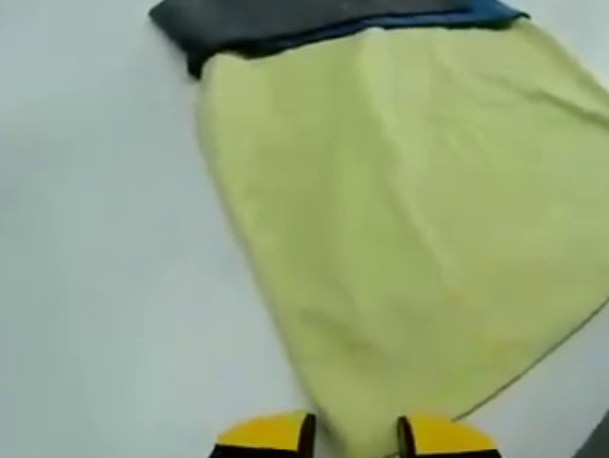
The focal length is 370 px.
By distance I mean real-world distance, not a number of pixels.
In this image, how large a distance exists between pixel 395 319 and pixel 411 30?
9.55 inches

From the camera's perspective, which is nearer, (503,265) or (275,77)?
(503,265)

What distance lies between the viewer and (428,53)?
24.7 cm

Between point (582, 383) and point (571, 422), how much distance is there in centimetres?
1.9

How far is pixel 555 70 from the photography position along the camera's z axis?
0.26 meters

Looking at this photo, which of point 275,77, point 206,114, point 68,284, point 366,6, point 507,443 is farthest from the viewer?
point 366,6

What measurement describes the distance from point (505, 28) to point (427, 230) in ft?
0.92

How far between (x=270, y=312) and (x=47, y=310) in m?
0.11

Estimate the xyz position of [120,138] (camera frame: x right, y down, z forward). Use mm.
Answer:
(-112, -55, 199)

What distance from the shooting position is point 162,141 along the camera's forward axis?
19.5 centimetres

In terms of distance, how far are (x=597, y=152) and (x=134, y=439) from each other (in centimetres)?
31.9

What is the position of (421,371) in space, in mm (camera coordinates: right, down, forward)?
(43, 54, 127)

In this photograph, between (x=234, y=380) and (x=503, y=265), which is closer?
(x=234, y=380)

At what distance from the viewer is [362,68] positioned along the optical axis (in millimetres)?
227

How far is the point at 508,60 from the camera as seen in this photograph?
255mm

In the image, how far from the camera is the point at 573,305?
0.14m

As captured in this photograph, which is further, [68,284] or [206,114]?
[206,114]

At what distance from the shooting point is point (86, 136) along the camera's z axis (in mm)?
202

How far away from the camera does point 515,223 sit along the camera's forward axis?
164 millimetres

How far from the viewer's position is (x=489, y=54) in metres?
0.26

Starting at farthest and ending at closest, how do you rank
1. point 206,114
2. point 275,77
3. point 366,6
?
point 366,6, point 275,77, point 206,114

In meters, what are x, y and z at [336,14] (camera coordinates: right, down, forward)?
(0.020, -0.176, 0.266)

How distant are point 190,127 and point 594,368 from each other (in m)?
0.24
